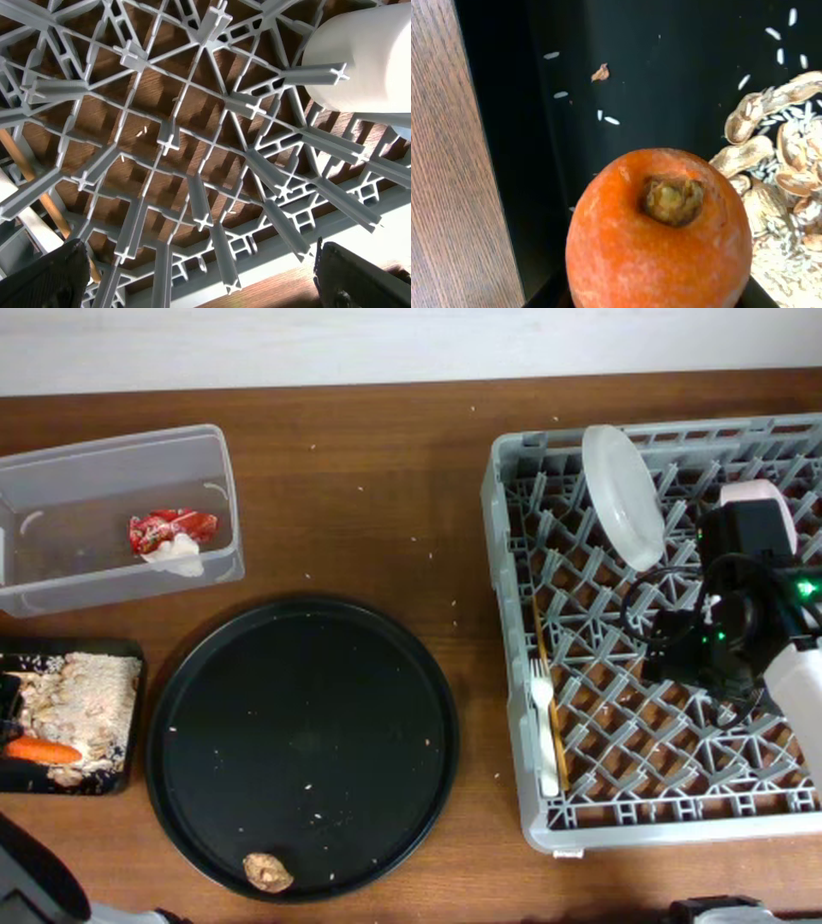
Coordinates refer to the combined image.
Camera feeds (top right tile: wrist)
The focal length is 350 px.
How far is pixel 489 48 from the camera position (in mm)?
122

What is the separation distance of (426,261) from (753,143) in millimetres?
175

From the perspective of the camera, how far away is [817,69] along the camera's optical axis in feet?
0.456

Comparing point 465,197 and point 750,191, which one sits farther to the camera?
point 465,197

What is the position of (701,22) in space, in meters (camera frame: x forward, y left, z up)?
(0.141, -0.036, 0.056)

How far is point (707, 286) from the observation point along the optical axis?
0.062 meters

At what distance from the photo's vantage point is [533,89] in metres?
0.151

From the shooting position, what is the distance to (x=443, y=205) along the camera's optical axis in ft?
0.591

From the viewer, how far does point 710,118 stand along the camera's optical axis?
15.0cm

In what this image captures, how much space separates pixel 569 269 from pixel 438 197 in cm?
13.2

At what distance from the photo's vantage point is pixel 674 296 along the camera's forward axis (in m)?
0.061

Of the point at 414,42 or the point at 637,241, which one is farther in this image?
the point at 414,42

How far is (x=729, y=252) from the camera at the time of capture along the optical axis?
0.066m

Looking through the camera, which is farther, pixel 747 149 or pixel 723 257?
pixel 747 149

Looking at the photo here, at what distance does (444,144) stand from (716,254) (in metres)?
0.148

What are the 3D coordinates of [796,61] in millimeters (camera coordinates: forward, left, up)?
(140, -77, 40)

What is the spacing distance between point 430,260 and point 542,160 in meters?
0.089
